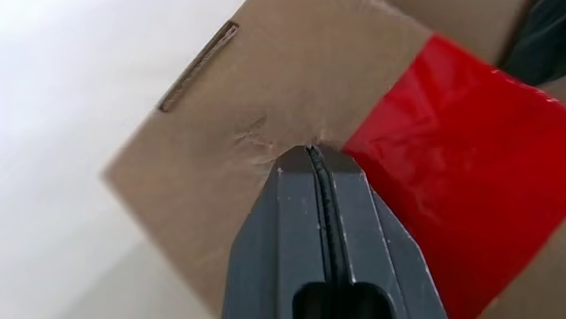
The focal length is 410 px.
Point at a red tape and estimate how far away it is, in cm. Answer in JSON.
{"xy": [468, 152], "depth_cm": 9.1}
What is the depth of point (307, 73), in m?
0.11
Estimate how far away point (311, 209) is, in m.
0.07
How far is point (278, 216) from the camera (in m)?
0.07
